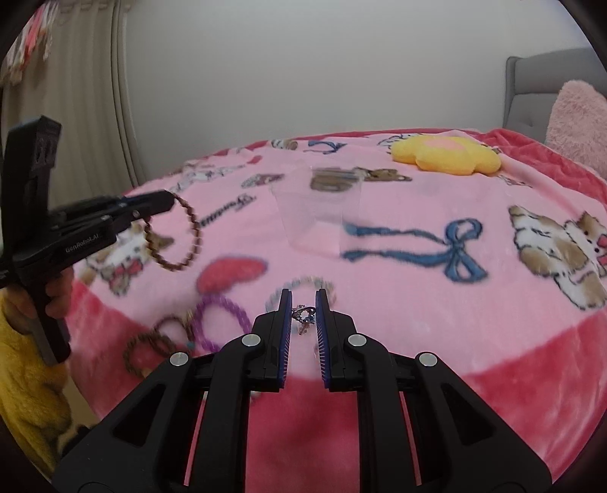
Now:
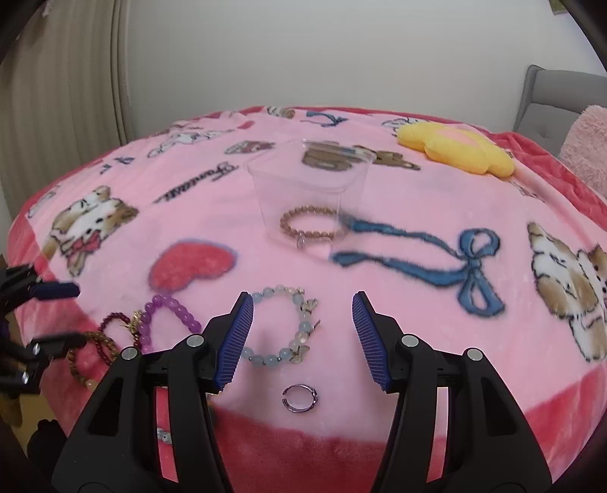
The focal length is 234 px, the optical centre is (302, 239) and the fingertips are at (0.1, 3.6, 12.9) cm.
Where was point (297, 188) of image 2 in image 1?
[311, 207]
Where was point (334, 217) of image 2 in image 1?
[339, 227]
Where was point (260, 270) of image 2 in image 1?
[288, 269]
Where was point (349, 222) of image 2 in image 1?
[352, 229]
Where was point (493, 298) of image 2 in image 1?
[476, 269]
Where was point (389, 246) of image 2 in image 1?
[385, 242]
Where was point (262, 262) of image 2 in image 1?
[288, 264]
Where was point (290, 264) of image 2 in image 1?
[310, 263]
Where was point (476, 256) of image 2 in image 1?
[460, 240]
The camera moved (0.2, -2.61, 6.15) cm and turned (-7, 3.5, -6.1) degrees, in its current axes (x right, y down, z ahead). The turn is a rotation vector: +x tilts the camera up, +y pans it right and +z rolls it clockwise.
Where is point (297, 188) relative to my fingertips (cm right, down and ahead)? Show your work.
In image 1: (311, 207)
Lens distortion: too large to triangulate
Estimated depth ≈ 17.2 cm
Right of the camera = (x − centre x) × depth ÷ focal length = (297 − 302) × 17.2 ÷ 234 = -0.4 cm
Down from the camera = (y − centre y) × depth ÷ focal length = (188 − 239) × 17.2 ÷ 234 = -3.7 cm
Offset = (right, down, depth) − fingertips = (-0.4, -3.7, 17.2) − (0.1, 3.6, 12.9) = (-0.5, -7.3, 4.3) cm
If I closed now, would that point be between the fingertips? no
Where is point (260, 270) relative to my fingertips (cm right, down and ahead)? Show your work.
In image 1: (288, 269)
Lens distortion: small
Without the rotation = (288, 269) rotated by (7, -3.5, 6.1) degrees = (272, 238)
Disparity in y = 238 − 270 = -32 px
Pixels from centre = 238 − 239 = -1 px
Depth = (focal length × move down − pixels from centre × move ahead) ÷ disparity = (234 × (-2.61) − (-1) × 6.15) ÷ (-32) = (-610.74 − (-6.15)) ÷ (-32) = -604.59 ÷ (-32) = 18.9 cm
Right of the camera = (x − centre x) × depth ÷ focal length = (260 − 302) × 18.9 ÷ 234 = -3.4 cm
Down from the camera = (y − centre y) × depth ÷ focal length = (270 − 239) × 18.9 ÷ 234 = 2.5 cm
Offset = (right, down, depth) − fingertips = (-3.4, 2.5, 18.9) − (0.1, 3.6, 12.9) = (-3.5, -1.1, 6.0) cm
If I closed now, would that point be between the fingertips? no
